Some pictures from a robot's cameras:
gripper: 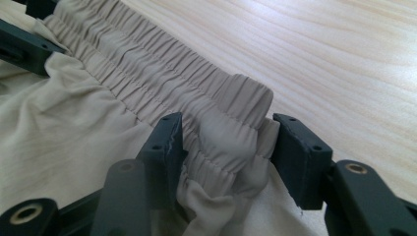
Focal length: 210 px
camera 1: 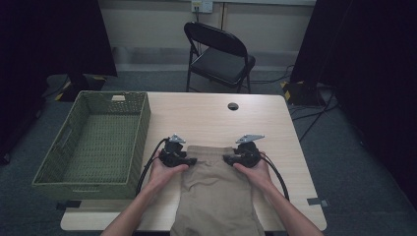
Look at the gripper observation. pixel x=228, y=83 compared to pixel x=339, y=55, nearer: Pixel x=228, y=83
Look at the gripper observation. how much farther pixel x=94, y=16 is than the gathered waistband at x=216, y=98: 58 mm
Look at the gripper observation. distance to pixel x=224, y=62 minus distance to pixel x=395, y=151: 42 mm
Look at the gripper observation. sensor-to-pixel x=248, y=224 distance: 86 mm
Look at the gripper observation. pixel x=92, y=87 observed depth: 139 mm
